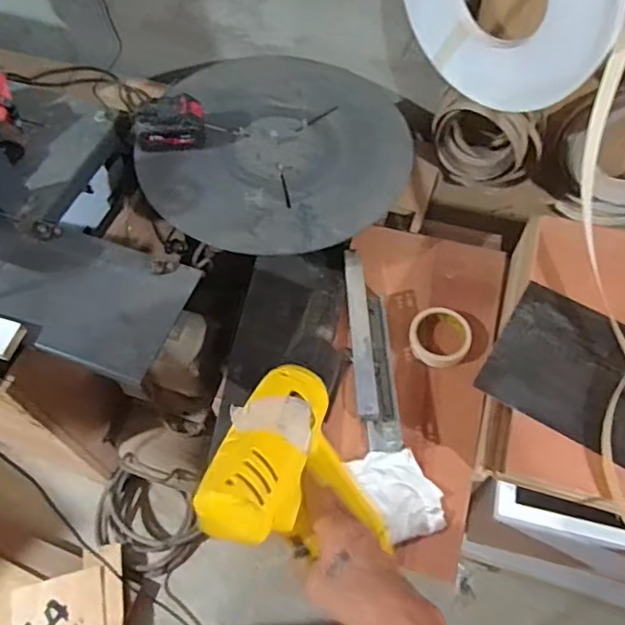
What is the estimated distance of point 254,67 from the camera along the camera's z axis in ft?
3.74

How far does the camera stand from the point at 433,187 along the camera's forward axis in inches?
45.07

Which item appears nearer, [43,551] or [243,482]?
[243,482]

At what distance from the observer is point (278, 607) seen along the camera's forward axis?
4.349 feet

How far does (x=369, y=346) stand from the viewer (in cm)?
90.2

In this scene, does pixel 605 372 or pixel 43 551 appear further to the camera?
pixel 43 551

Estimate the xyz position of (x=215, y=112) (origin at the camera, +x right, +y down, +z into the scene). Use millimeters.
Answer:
(-175, -358, 1035)

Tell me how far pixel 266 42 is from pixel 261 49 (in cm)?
1.7

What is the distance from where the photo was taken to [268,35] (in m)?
1.14

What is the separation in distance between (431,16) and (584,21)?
0.25 m

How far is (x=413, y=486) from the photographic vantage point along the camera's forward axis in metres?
0.81

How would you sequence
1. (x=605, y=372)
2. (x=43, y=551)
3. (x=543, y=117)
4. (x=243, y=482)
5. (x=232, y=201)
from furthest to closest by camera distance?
(x=43, y=551) → (x=543, y=117) → (x=232, y=201) → (x=605, y=372) → (x=243, y=482)

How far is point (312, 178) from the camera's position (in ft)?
3.20

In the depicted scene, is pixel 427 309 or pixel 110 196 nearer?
pixel 427 309

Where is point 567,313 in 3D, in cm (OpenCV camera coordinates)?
(34.5, 0.2, 78.1)

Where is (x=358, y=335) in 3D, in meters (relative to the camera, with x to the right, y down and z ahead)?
(0.072, 0.036, 0.909)

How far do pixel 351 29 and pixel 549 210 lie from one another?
21.88 inches

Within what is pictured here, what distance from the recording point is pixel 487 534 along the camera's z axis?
52.52 inches

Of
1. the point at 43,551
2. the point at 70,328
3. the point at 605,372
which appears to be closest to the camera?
the point at 605,372

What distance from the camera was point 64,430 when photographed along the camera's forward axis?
110.0 centimetres

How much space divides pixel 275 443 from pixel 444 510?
388mm

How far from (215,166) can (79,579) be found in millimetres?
966

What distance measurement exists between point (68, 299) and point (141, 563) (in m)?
0.75
